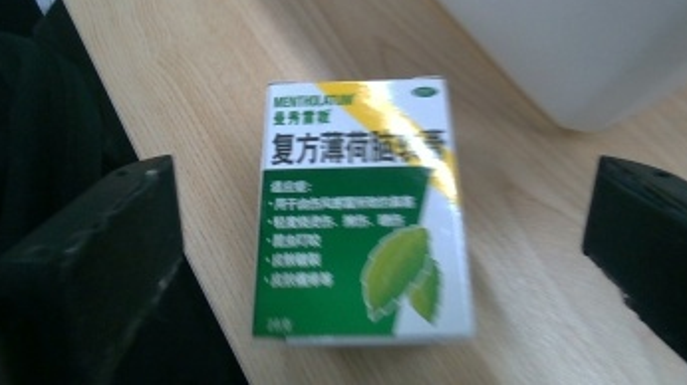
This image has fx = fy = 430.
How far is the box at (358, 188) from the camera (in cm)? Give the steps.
Physical size ≈ 6.1 cm
Edge pixels: (354, 83), (364, 342)
Apparent size = √((364 - 354)² + (342 - 83)²) = 259 px
Distance = focal length × physical size / apparent size = 430 × 6.1 / 259 = 10.1 cm
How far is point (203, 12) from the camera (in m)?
0.183
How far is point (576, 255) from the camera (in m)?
0.137
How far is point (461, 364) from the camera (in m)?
0.126
